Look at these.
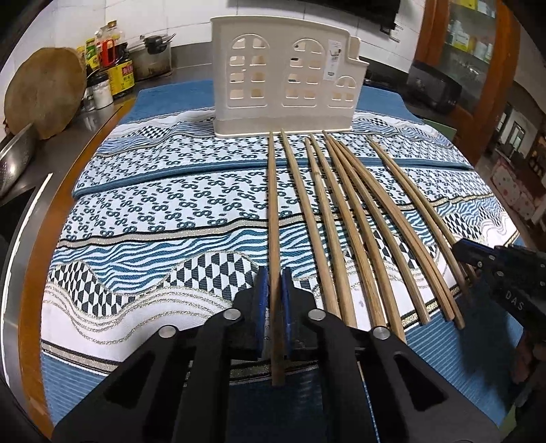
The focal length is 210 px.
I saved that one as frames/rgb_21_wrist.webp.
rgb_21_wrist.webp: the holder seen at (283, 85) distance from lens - 19.3 cm
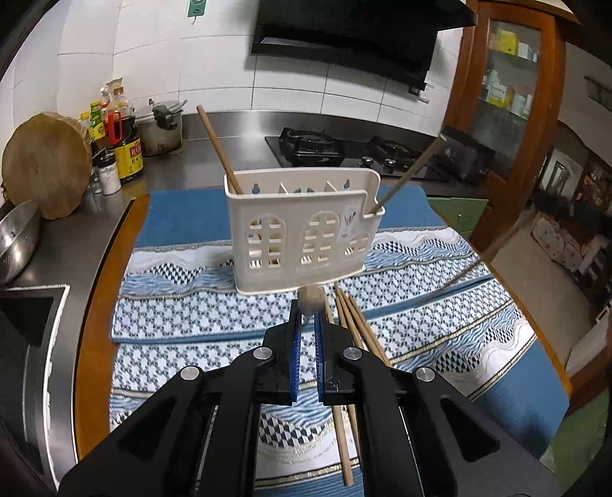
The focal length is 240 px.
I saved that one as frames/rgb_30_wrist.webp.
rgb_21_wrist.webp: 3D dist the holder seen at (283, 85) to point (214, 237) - 17.3 cm
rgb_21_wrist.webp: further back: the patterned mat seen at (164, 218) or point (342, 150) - point (342, 150)
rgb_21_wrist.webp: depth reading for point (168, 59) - 58.6 cm
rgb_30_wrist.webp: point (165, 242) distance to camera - 34.2 cm
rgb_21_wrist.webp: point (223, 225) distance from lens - 15.1 cm
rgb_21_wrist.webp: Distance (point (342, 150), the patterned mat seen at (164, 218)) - 19.4 cm
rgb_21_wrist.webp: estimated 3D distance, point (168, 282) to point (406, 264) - 17.0 cm
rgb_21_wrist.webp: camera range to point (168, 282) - 11.8 cm
